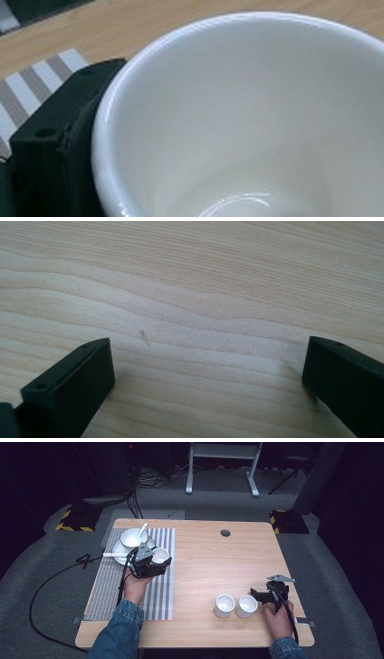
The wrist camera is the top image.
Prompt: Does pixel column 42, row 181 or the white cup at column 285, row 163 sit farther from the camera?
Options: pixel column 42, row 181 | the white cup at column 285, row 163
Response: the white cup at column 285, row 163

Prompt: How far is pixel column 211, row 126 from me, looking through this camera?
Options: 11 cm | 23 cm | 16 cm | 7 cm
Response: 11 cm

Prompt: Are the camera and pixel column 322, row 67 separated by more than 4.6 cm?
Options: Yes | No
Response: Yes

